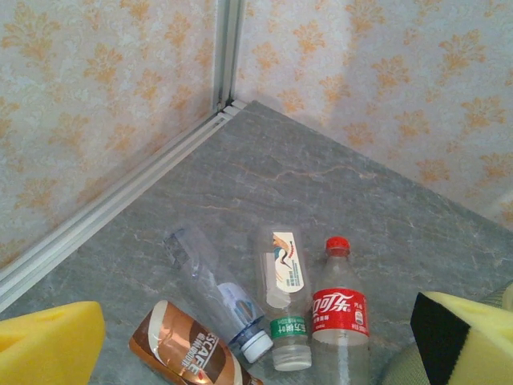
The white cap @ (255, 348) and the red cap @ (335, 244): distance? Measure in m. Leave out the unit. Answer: 0.169
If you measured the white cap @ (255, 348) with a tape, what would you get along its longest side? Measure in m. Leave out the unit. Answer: 0.031
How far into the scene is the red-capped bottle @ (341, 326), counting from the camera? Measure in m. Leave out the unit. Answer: 0.334
